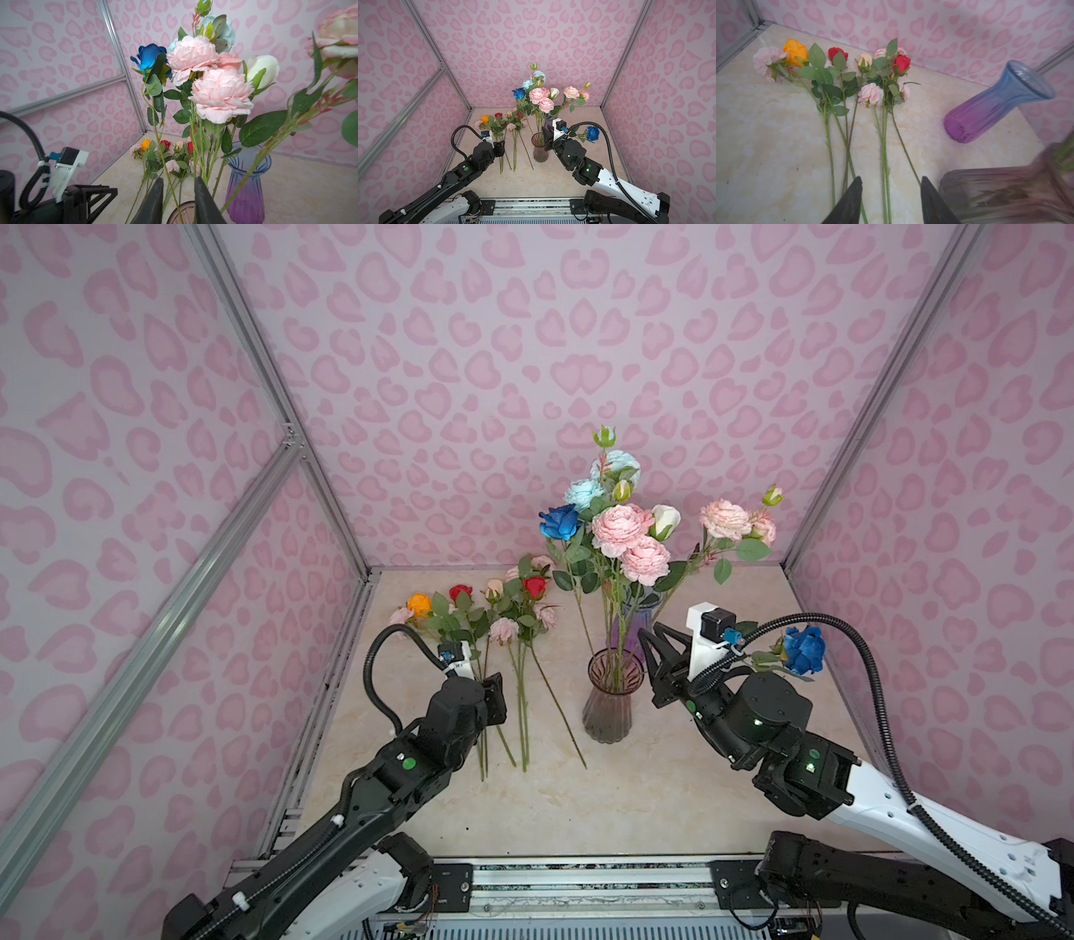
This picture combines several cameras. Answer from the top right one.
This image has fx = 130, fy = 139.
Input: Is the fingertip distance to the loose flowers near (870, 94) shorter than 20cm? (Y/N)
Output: N.
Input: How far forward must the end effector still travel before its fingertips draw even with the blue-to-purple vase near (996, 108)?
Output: 0.197m.
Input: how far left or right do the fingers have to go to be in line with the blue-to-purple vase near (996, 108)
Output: Right by 0.249m.
